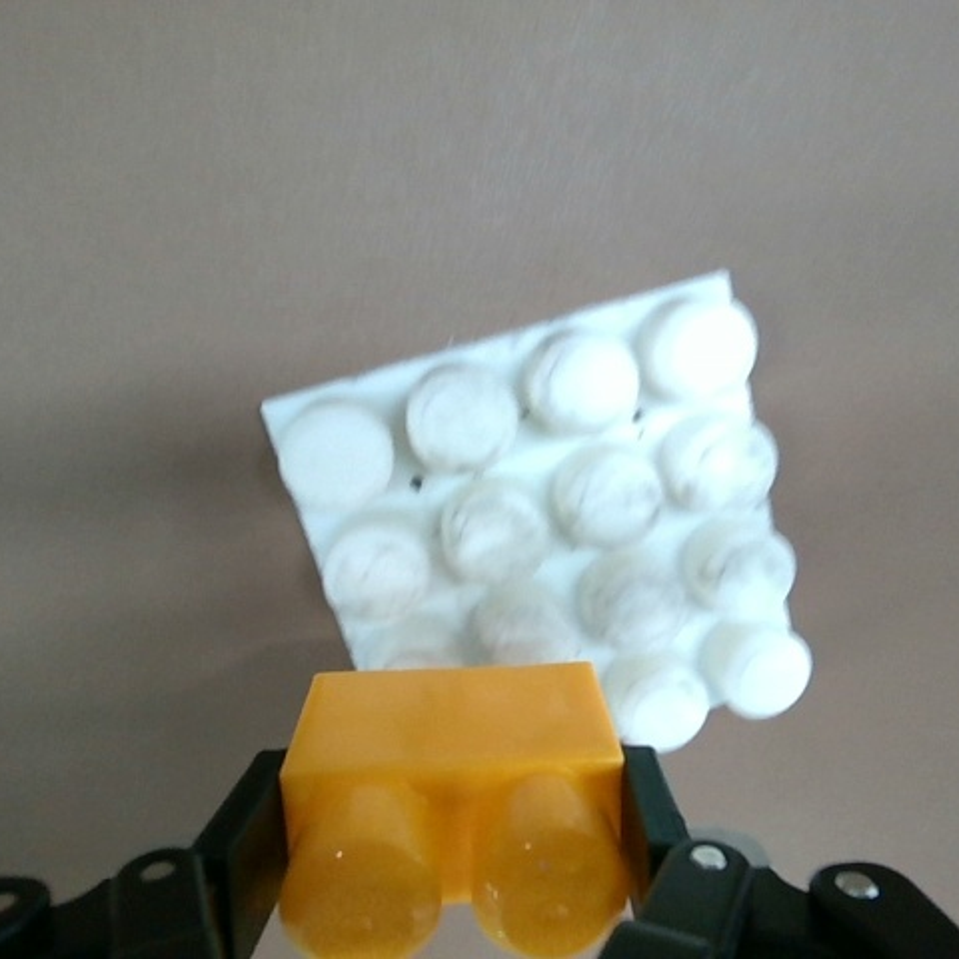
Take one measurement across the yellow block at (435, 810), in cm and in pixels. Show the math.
True span ≈ 6.0 cm
Endpoints: (285, 812), (619, 809)
Apparent span = √((619 - 285)² + (812 - 809)²) = 334 px
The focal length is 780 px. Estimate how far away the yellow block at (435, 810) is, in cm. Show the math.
Depth = focal length × true span / apparent span = 780 × 6.0 / 334 = 14.0 cm
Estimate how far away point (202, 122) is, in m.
0.182
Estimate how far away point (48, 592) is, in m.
0.203
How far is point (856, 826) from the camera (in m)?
0.268
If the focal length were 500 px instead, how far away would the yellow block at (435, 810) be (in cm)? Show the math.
Depth = focal length × true span / apparent span = 500 × 6.0 / 334 = 9.0 cm
